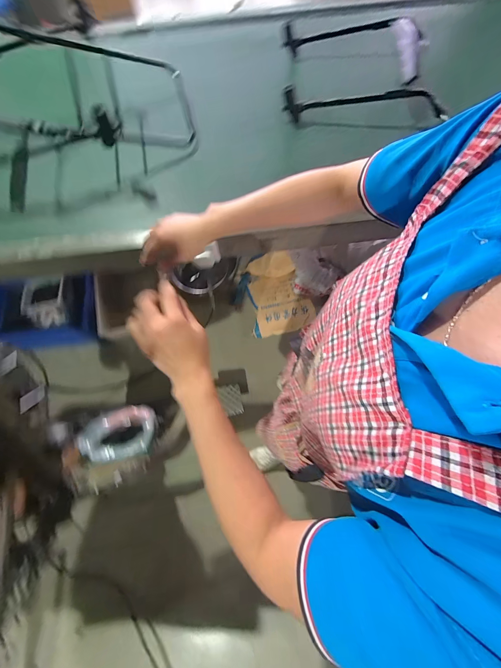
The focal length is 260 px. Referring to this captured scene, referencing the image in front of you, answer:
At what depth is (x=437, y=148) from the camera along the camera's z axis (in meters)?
0.246

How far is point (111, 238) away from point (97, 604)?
1425 mm

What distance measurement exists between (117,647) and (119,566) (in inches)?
11.09

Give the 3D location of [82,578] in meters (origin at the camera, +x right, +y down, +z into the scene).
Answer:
(-0.706, 1.027, 1.087)

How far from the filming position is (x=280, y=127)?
34.82 inches

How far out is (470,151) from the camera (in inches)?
8.06

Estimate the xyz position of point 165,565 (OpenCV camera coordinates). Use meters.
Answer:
(-0.379, 1.035, 1.156)

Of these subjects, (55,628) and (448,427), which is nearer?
(448,427)

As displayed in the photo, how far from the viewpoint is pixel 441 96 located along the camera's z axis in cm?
138.7

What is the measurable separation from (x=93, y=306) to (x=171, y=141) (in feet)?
2.711

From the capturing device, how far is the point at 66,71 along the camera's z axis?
845 millimetres

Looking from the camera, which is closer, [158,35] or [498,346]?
[498,346]

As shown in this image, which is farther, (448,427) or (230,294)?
(230,294)

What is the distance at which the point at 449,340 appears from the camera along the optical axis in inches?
6.24

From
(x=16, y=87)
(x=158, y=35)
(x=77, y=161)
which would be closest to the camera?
(x=77, y=161)

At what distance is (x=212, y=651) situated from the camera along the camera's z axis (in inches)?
42.36

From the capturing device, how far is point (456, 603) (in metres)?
0.130

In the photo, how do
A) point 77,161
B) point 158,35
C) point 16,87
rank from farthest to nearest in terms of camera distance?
point 158,35, point 16,87, point 77,161

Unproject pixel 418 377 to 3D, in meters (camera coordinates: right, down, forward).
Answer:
(0.110, 0.028, 0.169)

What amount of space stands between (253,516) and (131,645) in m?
1.448

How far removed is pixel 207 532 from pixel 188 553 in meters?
0.113

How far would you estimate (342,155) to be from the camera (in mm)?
921

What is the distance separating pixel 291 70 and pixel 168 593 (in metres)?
2.188
